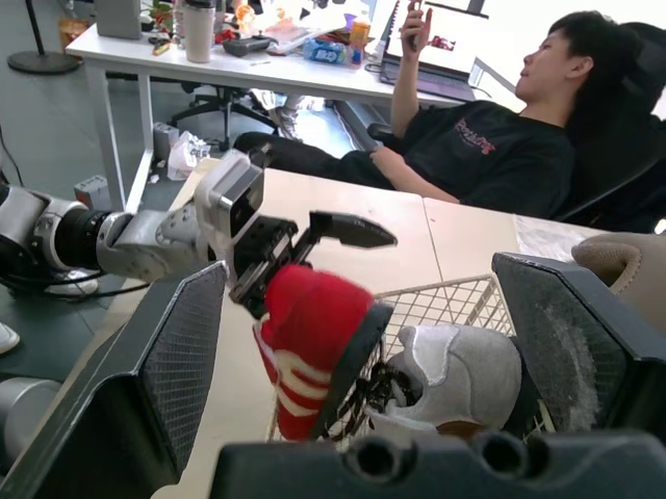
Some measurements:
the point at (323,180) camera range ... 70.6 cm
the point at (618,441) camera range ... 4.9 cm
the point at (306,68) camera range ... 128.7 cm
the point at (355,242) camera range ... 31.8 cm
